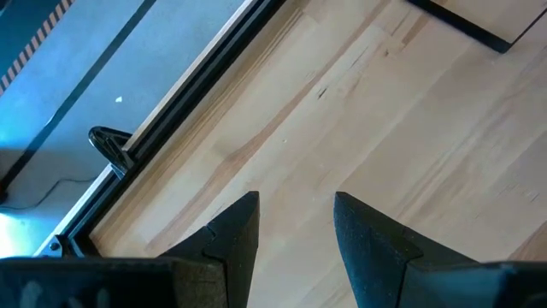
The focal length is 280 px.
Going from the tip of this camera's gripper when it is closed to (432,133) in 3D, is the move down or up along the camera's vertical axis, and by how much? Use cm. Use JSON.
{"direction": "up", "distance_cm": 4.0}

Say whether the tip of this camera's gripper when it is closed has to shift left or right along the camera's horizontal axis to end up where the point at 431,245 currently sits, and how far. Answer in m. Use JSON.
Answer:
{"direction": "right", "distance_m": 0.027}

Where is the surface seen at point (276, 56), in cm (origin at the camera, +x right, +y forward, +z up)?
(0.1, 30.9, 11.1)

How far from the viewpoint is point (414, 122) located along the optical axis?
258mm

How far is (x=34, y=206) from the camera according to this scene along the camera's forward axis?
160.7 cm

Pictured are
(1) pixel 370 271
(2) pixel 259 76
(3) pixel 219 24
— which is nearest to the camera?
(1) pixel 370 271

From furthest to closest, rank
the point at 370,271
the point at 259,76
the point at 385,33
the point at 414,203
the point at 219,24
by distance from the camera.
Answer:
the point at 219,24 → the point at 259,76 → the point at 385,33 → the point at 414,203 → the point at 370,271

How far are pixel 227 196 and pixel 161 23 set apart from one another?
1573 millimetres

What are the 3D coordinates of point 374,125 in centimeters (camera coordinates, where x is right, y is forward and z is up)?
(9.6, 26.8, 3.0)

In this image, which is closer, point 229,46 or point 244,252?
point 244,252

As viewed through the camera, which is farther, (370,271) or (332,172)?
(332,172)

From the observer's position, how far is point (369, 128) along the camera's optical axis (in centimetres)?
26.9

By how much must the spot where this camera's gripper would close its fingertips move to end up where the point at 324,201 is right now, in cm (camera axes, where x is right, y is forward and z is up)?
(3.8, 16.1, -2.5)

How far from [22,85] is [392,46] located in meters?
2.37

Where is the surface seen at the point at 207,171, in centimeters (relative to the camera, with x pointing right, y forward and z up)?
(-7.7, 31.3, -1.7)

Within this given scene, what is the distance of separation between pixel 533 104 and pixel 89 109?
6.225 ft

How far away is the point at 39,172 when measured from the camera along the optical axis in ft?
5.38

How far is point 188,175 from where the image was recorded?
319mm

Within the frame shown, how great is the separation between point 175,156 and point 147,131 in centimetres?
4.5

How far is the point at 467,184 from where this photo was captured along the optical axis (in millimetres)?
238

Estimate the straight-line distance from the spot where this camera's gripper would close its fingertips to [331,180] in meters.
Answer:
0.17

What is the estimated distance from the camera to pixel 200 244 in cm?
6.5

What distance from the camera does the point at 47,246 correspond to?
0.33 meters

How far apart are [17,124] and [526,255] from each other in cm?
243.3

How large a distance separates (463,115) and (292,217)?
183mm

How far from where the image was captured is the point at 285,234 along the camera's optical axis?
0.909ft
